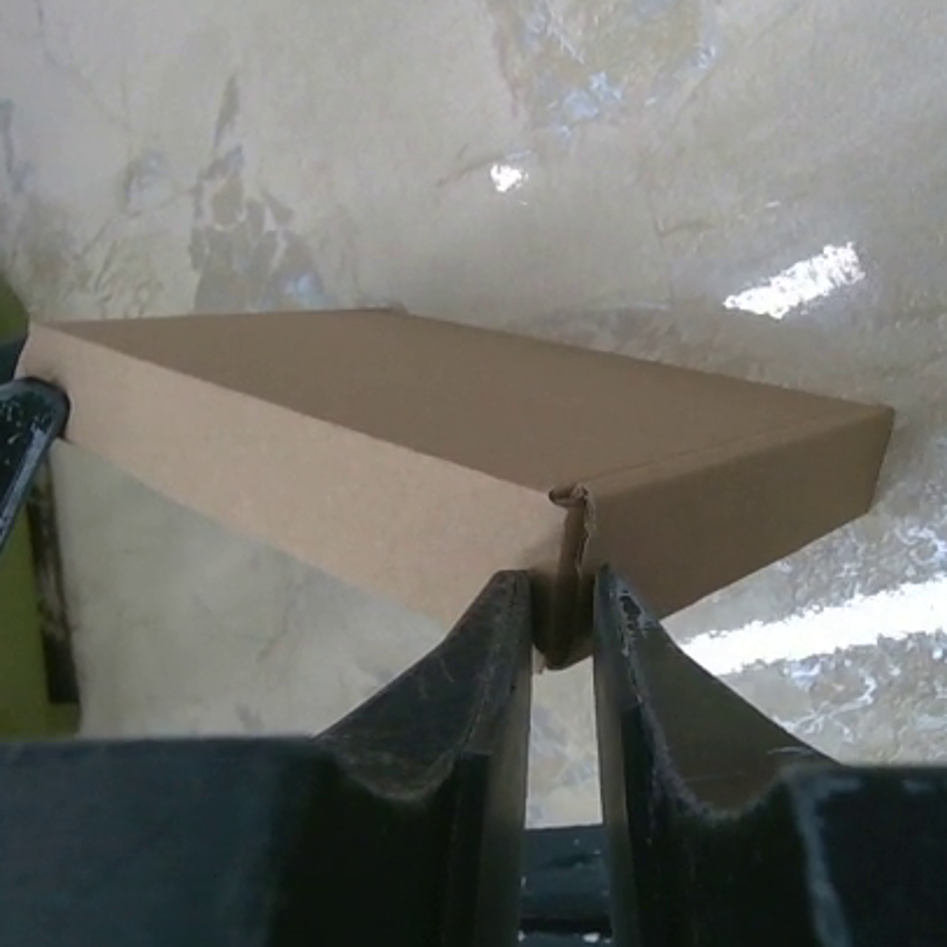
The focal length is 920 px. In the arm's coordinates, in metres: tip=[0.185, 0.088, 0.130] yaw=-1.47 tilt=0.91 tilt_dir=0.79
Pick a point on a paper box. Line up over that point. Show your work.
Paper box: pixel (410, 452)
Going straight down, the gripper lands at: (563, 587)
Offset right in the picture ≈ -0.031 m
Offset up in the picture ≈ 0.019 m
Picture right, in the arm's axes = (cos(yaw), sin(yaw)) = (cos(-1.47), sin(-1.47)) = (0.101, -0.995)
Picture up, in the arm's axes = (-sin(yaw), cos(yaw)) = (0.995, 0.101)
Move = offset right * picture right + offset up * picture up = -0.031 * (0.101, -0.995) + 0.019 * (0.995, 0.101) = (0.016, 0.033) m
Target = tip + move = (0.185, 0.088) + (0.016, 0.033) = (0.201, 0.121) m
Distance to move = sqrt(0.016^2 + 0.033^2) = 0.037 m
Lined up to begin with (within 0.02 m)? 0.037 >= 0.02, so no
